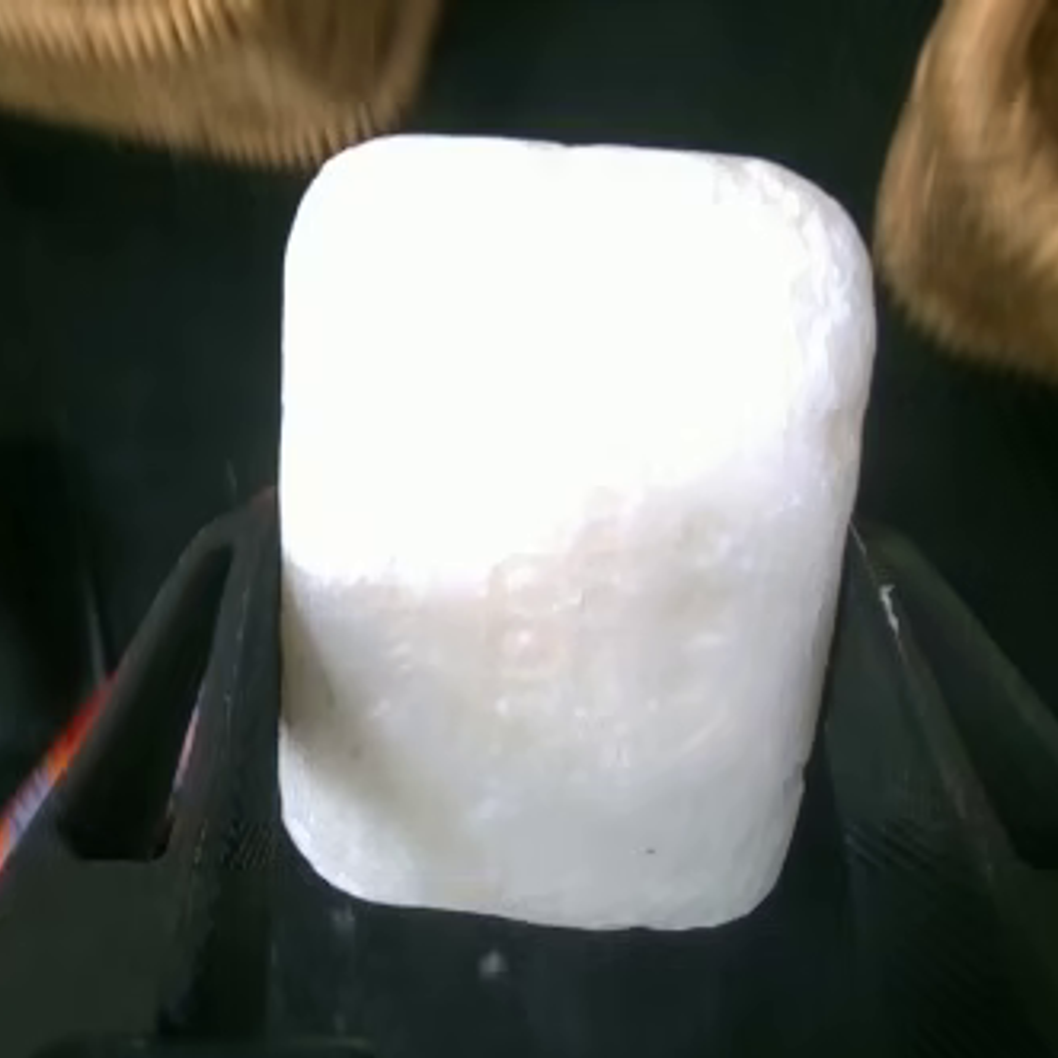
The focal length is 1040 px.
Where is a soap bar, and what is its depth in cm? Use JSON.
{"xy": [580, 314], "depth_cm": 10.8}
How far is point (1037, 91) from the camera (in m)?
0.13
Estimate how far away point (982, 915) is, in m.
0.08
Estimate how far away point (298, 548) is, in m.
0.12
